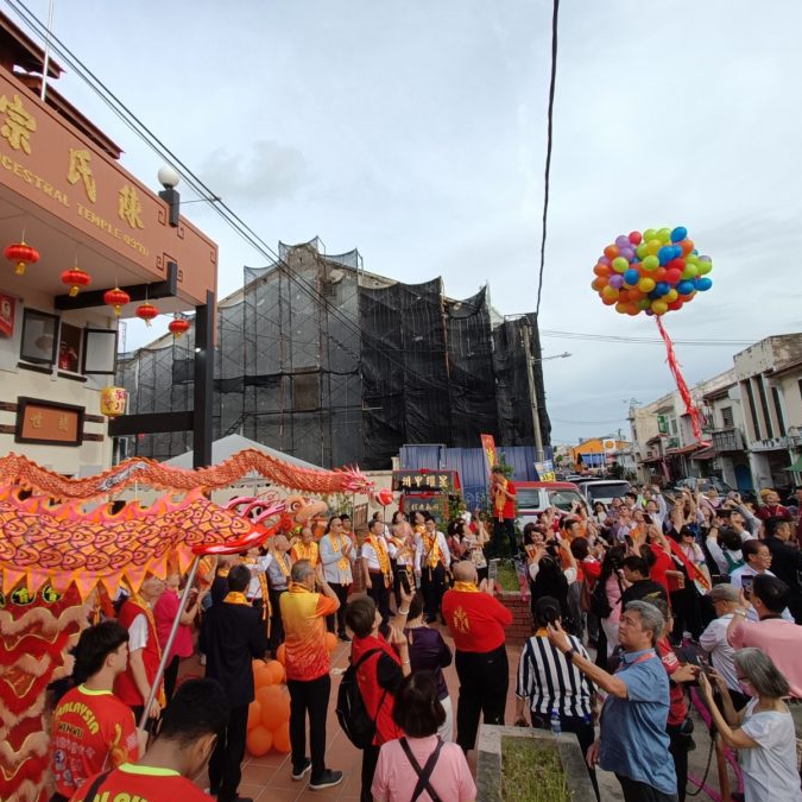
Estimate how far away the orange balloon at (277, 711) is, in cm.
427.3
